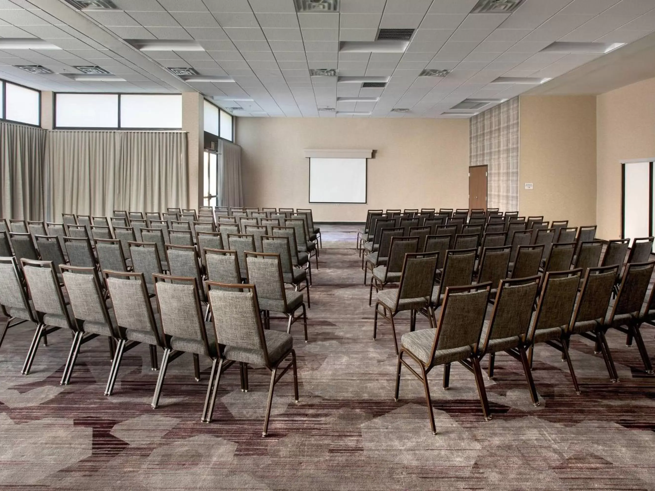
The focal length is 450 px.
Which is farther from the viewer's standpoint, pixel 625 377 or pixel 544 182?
pixel 544 182

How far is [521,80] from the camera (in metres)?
10.2

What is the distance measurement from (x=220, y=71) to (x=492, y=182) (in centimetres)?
898

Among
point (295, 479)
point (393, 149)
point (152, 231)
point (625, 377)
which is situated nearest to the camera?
point (295, 479)

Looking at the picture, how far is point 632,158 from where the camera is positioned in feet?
34.5

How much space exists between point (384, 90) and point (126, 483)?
10659 mm

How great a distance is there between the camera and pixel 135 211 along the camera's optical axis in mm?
12070

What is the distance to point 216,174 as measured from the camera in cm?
1432

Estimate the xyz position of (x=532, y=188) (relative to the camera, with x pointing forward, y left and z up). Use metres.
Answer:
(12.08, -5.59, 1.55)

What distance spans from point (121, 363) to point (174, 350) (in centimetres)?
91

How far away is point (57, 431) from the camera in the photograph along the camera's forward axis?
8.70 ft

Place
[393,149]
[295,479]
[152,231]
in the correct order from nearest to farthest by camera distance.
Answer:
1. [295,479]
2. [152,231]
3. [393,149]

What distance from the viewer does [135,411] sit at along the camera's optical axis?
9.51 feet

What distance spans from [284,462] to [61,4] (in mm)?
6930

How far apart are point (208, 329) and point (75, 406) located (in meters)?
0.97

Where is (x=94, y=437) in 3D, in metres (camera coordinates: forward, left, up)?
(2.60, 1.36, -1.12)

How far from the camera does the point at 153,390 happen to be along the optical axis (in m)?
3.22

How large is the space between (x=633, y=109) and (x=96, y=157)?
13.5 m

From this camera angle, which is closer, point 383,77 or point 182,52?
point 182,52

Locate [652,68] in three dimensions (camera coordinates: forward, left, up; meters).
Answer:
(8.91, -6.53, 3.56)

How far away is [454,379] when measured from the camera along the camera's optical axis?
11.2ft

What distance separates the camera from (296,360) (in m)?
3.55

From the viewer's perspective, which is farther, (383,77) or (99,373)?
(383,77)
